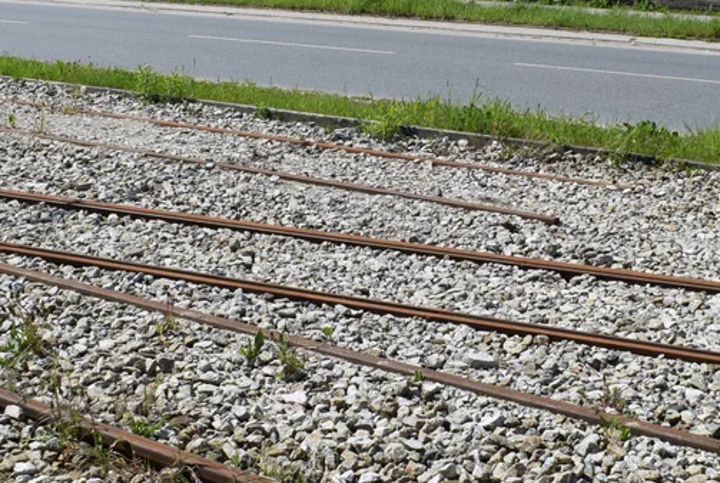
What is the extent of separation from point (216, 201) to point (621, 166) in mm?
3541

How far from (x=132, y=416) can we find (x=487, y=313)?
228 centimetres

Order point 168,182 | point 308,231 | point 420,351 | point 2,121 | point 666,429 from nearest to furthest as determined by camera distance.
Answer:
point 666,429 → point 420,351 → point 308,231 → point 168,182 → point 2,121

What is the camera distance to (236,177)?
1064 centimetres

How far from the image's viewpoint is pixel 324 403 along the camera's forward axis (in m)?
5.84

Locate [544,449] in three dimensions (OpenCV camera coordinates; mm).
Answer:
(793, 890, 5320)

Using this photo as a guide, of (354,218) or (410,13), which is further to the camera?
(410,13)

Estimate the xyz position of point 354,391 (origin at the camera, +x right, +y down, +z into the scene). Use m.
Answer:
(-0.03, 0.71, 5.93)

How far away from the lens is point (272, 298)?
24.4ft

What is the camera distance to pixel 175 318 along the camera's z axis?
695cm

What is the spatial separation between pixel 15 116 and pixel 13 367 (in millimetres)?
7565

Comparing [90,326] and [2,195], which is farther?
[2,195]

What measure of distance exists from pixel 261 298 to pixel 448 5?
1951 cm

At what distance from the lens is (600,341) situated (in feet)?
21.3

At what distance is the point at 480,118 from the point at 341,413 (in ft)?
22.4

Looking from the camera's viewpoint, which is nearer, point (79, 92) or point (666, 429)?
point (666, 429)

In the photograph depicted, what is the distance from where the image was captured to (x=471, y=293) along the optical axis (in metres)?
7.54

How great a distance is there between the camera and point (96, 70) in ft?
52.2

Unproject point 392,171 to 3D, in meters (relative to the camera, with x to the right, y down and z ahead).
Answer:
(0.29, -0.61, 10.85)

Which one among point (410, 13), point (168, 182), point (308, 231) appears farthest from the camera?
point (410, 13)

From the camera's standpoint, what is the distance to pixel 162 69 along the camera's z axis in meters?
17.0

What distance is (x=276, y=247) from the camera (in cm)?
857

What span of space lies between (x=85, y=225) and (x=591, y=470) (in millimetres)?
5165
